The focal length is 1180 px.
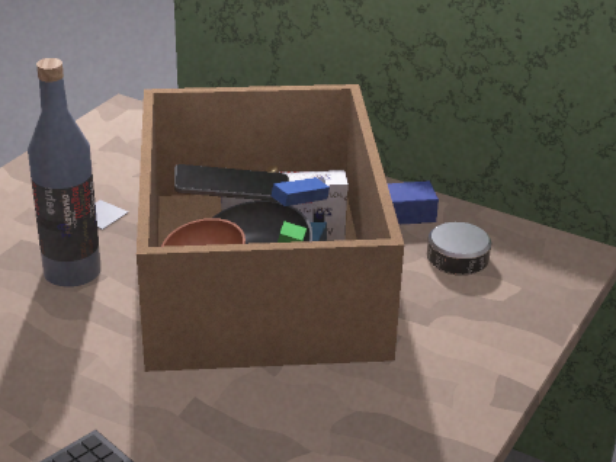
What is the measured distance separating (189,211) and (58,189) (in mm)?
272

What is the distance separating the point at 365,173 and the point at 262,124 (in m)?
0.209

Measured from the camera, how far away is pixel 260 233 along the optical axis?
4.902ft

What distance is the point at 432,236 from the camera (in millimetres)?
1585

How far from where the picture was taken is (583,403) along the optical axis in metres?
2.034

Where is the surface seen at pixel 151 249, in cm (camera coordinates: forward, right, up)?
(130.8, -17.4, -2.0)

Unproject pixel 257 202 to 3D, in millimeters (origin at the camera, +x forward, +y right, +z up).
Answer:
(1493, -64, 36)

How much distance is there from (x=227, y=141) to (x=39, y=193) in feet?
1.037

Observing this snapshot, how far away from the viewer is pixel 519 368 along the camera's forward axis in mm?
1414

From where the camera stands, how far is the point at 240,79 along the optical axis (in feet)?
6.814

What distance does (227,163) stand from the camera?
1.693 m

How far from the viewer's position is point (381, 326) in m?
1.389

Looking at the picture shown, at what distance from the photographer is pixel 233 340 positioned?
4.527 feet

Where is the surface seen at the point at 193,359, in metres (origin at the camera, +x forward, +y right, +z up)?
(1.390, -0.135, -0.152)

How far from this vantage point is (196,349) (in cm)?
138.2
